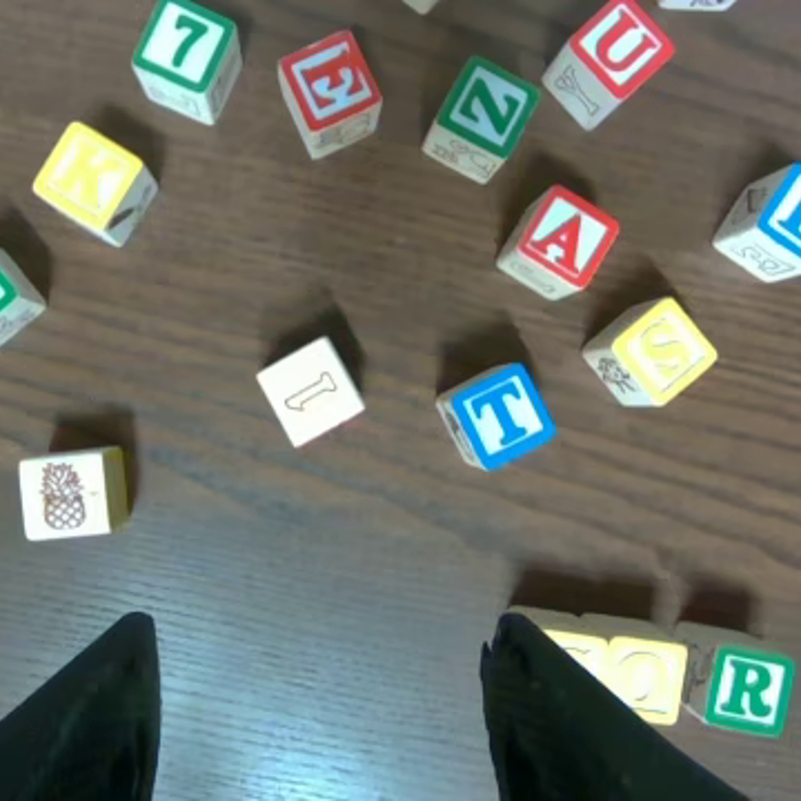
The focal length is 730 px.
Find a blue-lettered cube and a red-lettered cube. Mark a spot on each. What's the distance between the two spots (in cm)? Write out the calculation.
Blue-lettered cube: pixel (497, 419), depth: about 26.2 cm
Red-lettered cube: pixel (323, 74), depth: about 26.1 cm
Gap in the image plane: about 14.0 cm
Depth gap = 26.2 - 26.1 = 0.1 cm
Straight-line distance = sqrt(gap in the image plane^2 + depth gap^2) = sqrt(14.0^2 + 0.1^2) = 14.0 cm
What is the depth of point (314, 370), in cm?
26.0
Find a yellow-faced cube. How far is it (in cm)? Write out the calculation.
Location: (96, 185)
Edges: (73, 221), (119, 147)
Apparent size = sqrt((119 - 73)^2 + (221 - 147)^2) = 87 px
Physical size: about 3.1 cm
Distance = focal length * physical size / apparent size = 730 * 3.1 / 87 = 26.0 cm
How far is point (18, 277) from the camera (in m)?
0.273
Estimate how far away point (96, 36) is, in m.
0.290
